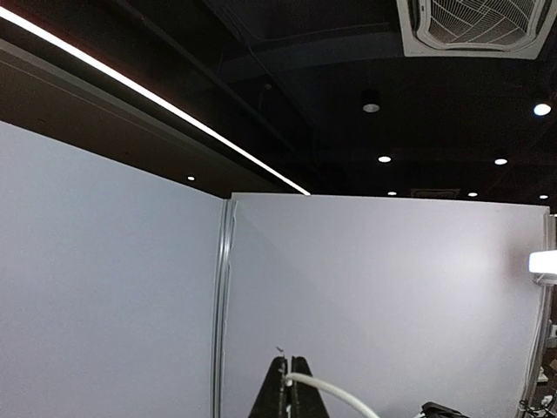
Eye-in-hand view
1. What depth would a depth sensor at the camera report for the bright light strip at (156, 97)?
It's 187 centimeters away.
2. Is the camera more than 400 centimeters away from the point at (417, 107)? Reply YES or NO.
NO
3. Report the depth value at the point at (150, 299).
Approximately 71 centimeters.
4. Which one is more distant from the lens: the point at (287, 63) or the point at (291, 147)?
My answer is the point at (291, 147).
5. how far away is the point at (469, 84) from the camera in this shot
Somewhere near 187 centimeters.
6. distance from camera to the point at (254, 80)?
Close to 232 centimeters.
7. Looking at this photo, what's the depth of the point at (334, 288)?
About 85 centimeters.
